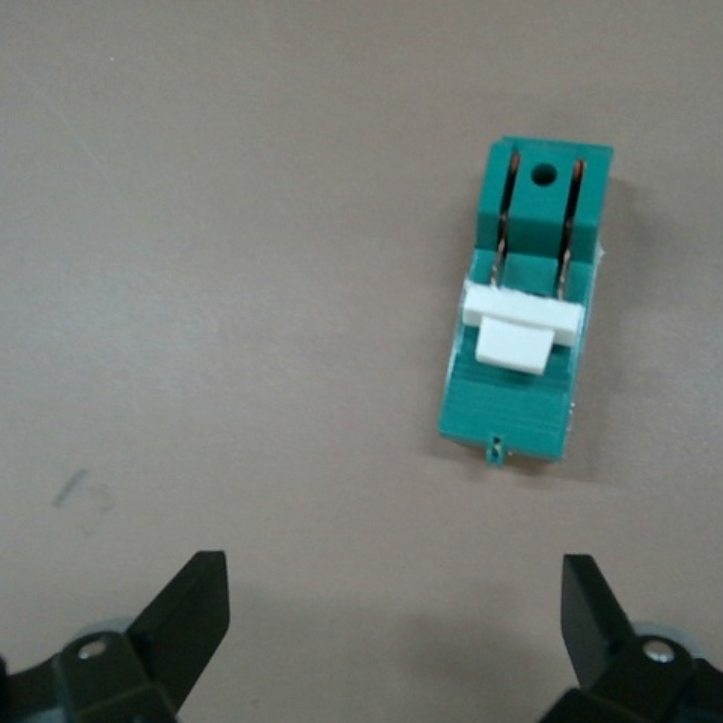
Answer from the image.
width of the load switch in scene	42 mm
length of the load switch	113 mm
sensor-to-load switch distance	198 mm
